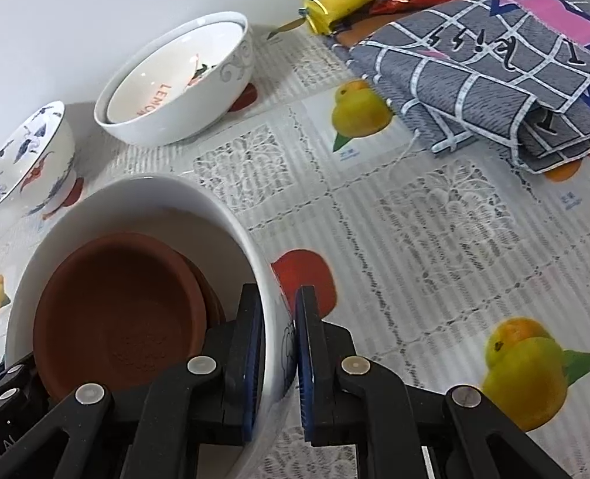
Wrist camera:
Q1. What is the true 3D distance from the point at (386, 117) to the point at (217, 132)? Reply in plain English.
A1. I'd say 16.5 cm.

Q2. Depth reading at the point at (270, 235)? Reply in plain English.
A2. The camera is 25.7 cm from the point at (270, 235).

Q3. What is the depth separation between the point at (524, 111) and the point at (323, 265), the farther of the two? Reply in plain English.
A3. By about 7.8 cm.

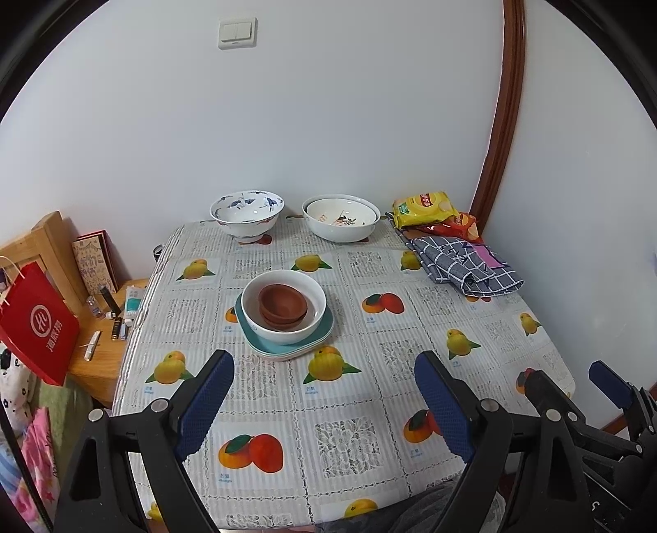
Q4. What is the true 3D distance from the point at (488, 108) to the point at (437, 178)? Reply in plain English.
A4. I'd say 32.6 cm.

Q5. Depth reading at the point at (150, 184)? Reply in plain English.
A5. The camera is 53.7 cm from the point at (150, 184).

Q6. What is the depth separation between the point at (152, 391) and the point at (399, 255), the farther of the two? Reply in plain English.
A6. By about 29.8 cm.

